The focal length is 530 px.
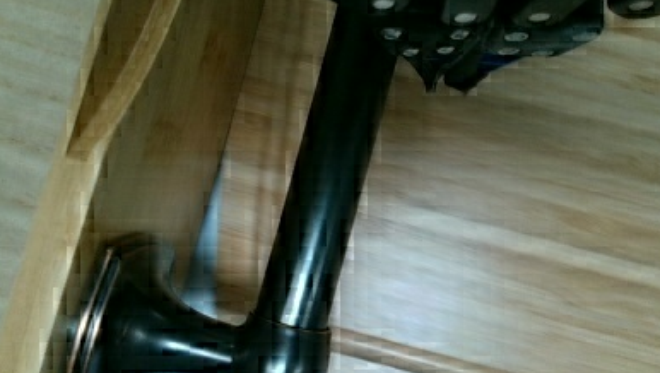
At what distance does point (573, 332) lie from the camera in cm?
20.2

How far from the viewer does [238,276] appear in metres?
0.216

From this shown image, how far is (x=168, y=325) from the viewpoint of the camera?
0.419 ft

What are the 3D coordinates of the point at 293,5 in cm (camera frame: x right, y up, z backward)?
(-1.5, 7.5, -21.9)

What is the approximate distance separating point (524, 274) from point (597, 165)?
52mm

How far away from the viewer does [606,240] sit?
0.204m

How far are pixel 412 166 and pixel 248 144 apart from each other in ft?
0.223

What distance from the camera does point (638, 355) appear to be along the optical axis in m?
0.200

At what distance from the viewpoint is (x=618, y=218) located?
8.04 inches

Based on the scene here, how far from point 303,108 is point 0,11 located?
137 mm

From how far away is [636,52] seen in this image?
209 mm

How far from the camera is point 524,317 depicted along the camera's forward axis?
20.4 cm

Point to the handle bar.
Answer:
(322, 199)

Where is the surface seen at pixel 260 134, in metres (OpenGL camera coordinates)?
(-0.029, 0.022, -0.218)

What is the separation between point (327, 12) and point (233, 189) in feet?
0.270
